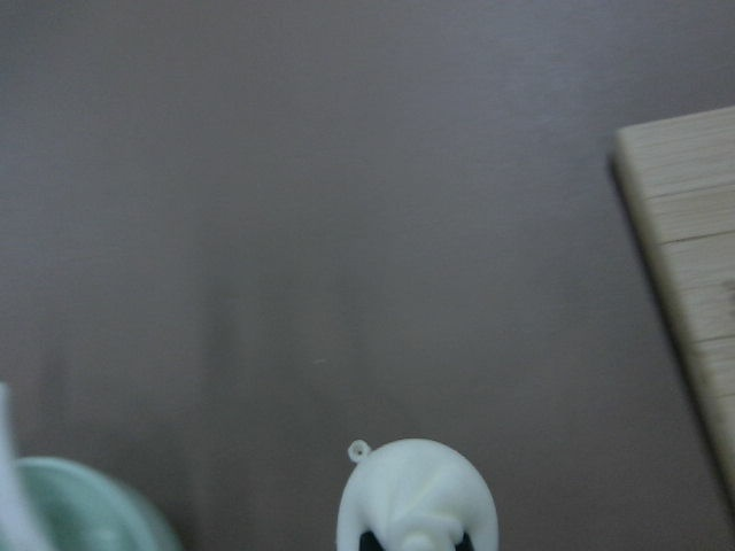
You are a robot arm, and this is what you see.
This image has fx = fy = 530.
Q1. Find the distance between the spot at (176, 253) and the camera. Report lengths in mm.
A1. 303 millimeters

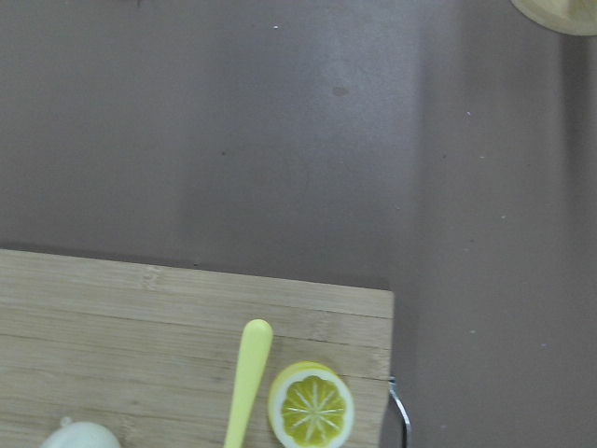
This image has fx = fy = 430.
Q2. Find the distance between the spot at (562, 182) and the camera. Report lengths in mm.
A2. 356 millimeters

